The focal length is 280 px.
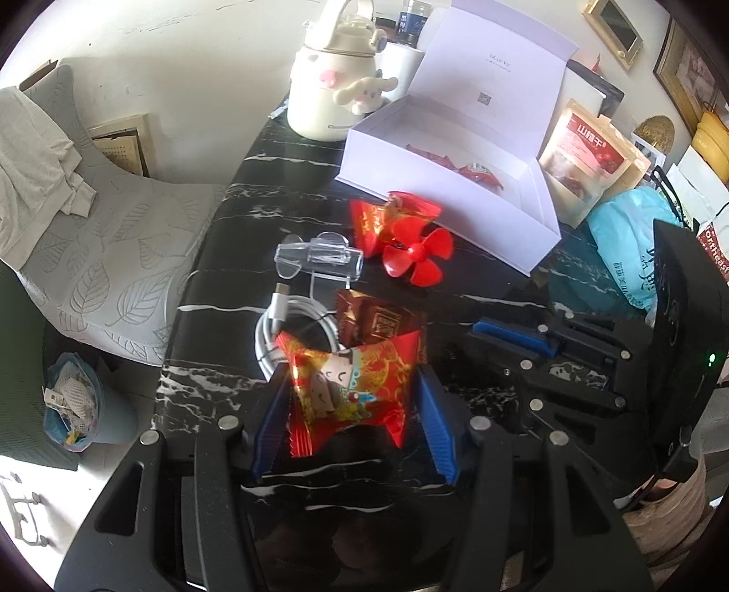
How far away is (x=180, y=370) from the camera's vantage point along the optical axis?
0.472ft

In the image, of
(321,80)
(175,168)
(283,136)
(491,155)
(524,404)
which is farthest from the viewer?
(175,168)

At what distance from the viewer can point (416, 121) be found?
0.376 metres

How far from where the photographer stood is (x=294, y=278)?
0.634 ft

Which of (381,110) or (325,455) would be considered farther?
(381,110)

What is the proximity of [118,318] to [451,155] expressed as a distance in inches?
25.74

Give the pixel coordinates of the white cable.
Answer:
[292, 333]

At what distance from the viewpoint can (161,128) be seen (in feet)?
1.766

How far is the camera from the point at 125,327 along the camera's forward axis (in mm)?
401

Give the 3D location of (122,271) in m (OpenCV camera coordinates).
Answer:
(-0.499, -0.046, 0.447)

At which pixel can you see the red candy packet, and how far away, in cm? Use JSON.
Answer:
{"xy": [353, 387], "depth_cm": 9.9}

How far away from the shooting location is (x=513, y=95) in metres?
0.304

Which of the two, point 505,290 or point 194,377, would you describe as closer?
point 194,377

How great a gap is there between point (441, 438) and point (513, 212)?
213 millimetres

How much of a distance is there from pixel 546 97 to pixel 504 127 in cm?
10.9

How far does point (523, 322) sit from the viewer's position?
218mm

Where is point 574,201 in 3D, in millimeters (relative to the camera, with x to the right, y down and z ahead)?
(335, -139, 314)

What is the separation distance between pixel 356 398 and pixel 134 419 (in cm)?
97.3

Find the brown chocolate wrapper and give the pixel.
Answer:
(378, 321)

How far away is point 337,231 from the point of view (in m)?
0.230
